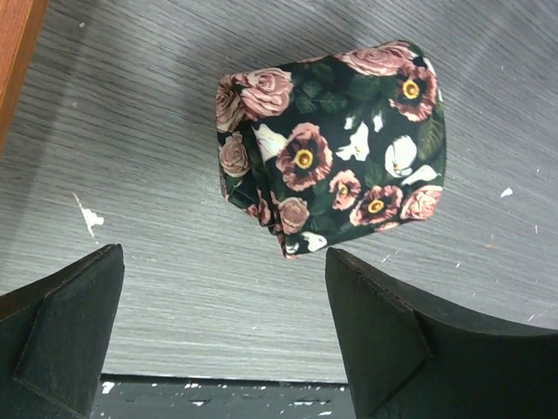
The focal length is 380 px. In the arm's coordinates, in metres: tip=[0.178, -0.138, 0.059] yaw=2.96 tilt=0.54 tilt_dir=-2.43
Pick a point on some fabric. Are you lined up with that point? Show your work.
Fabric: at (330, 121)
Spot straight below the gripper: (189, 206)
Gap right in the image: about 0.039 m
Gap up in the image: about 0.052 m
Image right, in the arm's axes = (cos(yaw), sin(yaw)) = (cos(2.96), sin(2.96)) = (-0.984, 0.181)
Image up, in the arm's axes = (-sin(yaw), cos(yaw)) = (-0.181, -0.984)
Move = gap right * image right + gap up * image up = 0.039 * (-0.984, 0.181) + 0.052 * (-0.181, -0.984) = (-0.048, -0.044) m
Target = tip + move = (0.178, -0.138) + (-0.048, -0.044) = (0.130, -0.182) m
Length of the move = sqrt((-0.048)^2 + (-0.044)^2) = 0.065 m
Lined up (within 0.02 m)? 0.065 >= 0.02, so no
